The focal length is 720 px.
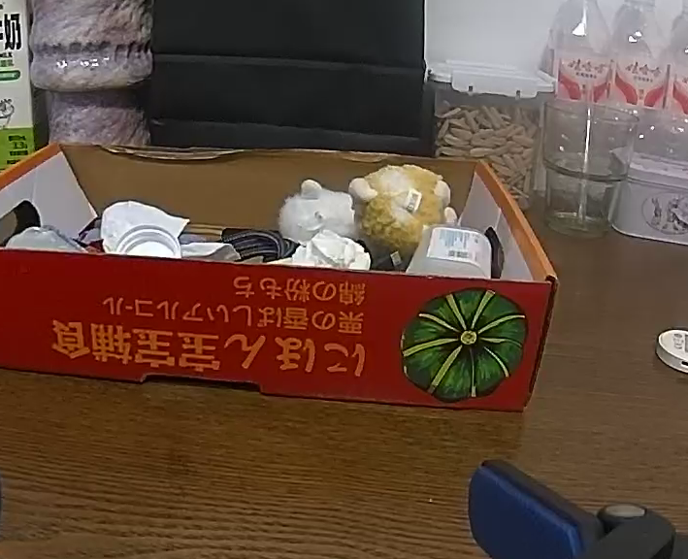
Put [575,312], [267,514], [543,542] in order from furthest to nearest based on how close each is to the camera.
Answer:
1. [575,312]
2. [267,514]
3. [543,542]

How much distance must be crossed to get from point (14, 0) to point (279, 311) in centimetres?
55.3

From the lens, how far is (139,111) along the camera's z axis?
2.365 feet

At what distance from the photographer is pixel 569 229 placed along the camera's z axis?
0.631 metres

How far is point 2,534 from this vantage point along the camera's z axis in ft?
0.806

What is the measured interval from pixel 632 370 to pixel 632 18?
437 mm

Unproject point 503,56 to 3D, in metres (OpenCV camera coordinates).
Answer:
(0.173, -0.233, 0.727)

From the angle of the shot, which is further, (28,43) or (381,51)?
(28,43)

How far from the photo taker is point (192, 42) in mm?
646

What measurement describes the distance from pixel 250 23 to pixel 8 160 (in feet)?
1.043

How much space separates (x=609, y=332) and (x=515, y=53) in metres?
0.385

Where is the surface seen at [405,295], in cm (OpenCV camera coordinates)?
(2.8, 0.7, 32.8)

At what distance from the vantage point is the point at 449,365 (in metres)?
0.344

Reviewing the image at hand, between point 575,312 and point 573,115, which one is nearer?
point 575,312

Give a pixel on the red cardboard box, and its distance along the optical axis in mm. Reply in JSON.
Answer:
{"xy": [227, 336], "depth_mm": 340}

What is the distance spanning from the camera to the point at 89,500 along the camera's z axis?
0.271 meters

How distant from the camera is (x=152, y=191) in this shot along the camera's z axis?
0.553m

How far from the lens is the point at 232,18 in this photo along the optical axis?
63.6cm
